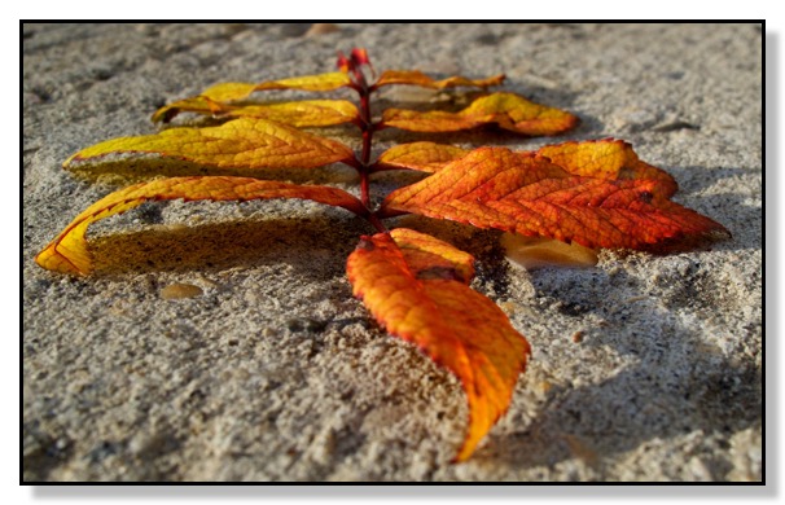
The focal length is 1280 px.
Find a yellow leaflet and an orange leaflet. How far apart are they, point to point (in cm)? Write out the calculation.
Yellow leaflet: at (175, 189), depth ~ 22.2 cm
Orange leaflet: at (548, 202), depth ~ 23.1 cm
Difference in the image plane ~ 6.6 cm
Depth difference = 23.1 - 22.2 = 0.9 cm
Distance = sqrt(difference in the image plane**2 + depth difference**2) = sqrt(6.6**2 + 0.9**2) = 6.7 cm
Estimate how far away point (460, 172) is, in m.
0.235
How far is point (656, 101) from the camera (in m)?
0.326
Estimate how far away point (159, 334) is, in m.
0.219
